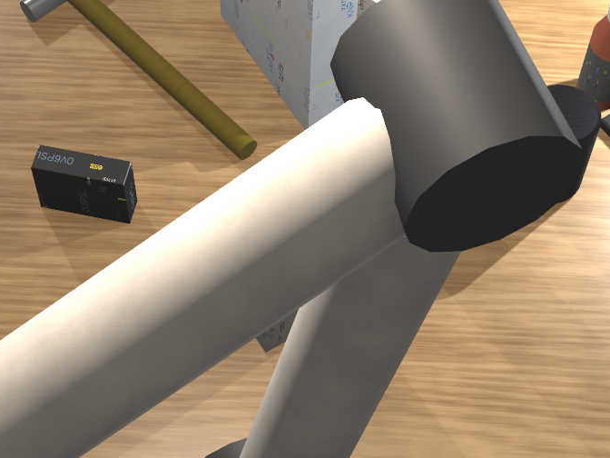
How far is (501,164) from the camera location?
2.260 feet

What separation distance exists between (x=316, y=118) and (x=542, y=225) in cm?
25.5

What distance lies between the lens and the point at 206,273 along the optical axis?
0.710m

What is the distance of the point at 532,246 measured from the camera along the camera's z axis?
4.653 feet

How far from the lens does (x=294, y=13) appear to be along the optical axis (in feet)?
4.456

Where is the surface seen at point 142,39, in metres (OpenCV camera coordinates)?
(-0.174, -0.203, 1.517)

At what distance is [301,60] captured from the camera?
1.399 metres

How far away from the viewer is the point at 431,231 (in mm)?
721

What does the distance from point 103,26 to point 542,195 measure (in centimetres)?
88.9

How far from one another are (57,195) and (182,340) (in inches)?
28.27

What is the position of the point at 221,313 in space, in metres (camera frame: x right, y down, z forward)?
(-0.042, 0.042, 0.714)

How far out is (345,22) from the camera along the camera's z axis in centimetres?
135.7

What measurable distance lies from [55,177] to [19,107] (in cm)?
15.4

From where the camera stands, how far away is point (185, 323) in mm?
712

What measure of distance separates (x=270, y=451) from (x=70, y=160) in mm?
482

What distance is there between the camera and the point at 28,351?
722 millimetres

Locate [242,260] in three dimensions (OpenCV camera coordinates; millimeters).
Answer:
(-31, 16, 709)
